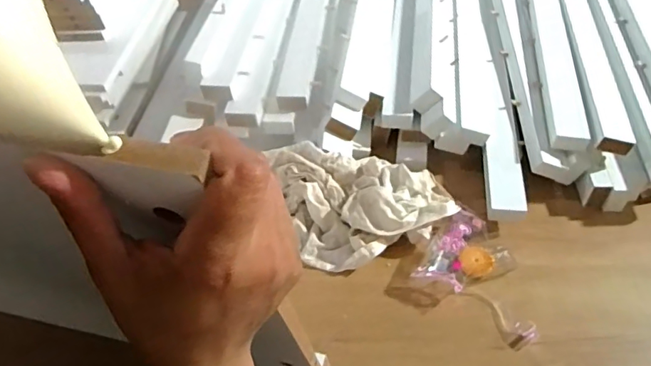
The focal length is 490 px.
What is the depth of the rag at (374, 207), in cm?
67.4
